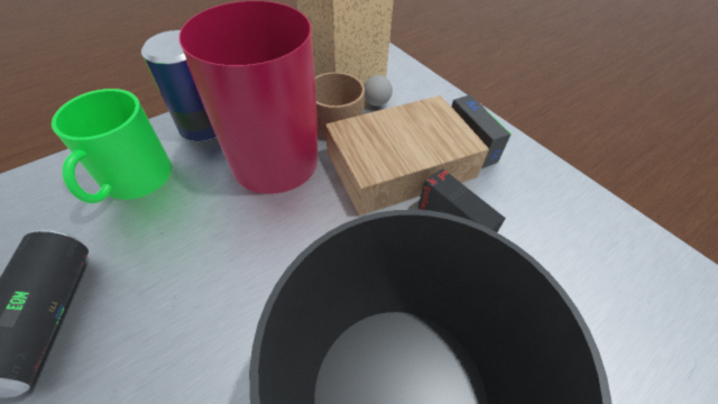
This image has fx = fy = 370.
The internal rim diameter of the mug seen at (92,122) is 7 cm.
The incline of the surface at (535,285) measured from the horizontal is 89°.
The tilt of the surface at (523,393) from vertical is 12°.
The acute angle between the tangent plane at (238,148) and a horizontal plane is 88°.
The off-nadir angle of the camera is 38°.
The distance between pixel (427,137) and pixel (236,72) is 23 cm.
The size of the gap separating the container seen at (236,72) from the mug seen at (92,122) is 7 cm.
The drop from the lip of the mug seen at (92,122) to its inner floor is 9 cm.
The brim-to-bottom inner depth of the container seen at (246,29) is 17 cm.
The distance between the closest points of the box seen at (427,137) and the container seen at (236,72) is 1 cm.
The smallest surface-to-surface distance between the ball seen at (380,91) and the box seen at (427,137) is 5 cm.
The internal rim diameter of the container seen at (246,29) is 12 cm.
